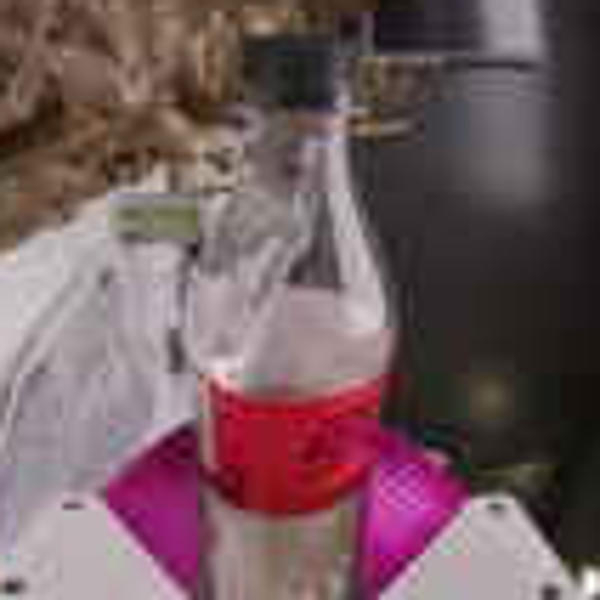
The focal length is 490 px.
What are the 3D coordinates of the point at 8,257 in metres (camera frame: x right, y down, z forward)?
(-0.249, -0.029, 0.371)

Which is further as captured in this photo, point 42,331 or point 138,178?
point 138,178

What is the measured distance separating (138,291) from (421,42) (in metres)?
1.857

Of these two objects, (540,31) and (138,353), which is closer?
(138,353)

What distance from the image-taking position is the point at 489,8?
72.82 inches

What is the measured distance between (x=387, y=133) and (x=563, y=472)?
8.698 feet

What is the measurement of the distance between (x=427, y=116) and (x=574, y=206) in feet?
2.999

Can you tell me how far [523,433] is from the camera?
2668 millimetres

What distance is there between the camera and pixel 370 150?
7.177 feet

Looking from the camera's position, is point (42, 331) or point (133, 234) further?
point (133, 234)

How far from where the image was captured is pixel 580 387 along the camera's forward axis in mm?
2563

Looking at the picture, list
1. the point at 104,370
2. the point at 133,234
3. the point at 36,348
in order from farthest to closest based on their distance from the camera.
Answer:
the point at 133,234
the point at 104,370
the point at 36,348

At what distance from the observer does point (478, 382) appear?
8.384 ft

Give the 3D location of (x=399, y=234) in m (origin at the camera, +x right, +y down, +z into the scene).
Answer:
(0.473, -0.303, 2.311)

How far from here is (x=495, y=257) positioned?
2.331 m

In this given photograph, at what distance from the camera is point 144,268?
0.671 m

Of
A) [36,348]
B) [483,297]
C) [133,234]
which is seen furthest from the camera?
[483,297]

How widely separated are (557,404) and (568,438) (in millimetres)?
315

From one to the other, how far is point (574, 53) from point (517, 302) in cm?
132.4

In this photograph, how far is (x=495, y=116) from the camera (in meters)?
2.109

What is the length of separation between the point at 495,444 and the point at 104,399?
2.673 m

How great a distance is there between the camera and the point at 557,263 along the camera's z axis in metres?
2.325

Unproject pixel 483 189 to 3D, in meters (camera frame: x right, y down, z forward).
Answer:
(0.890, -0.512, 2.227)
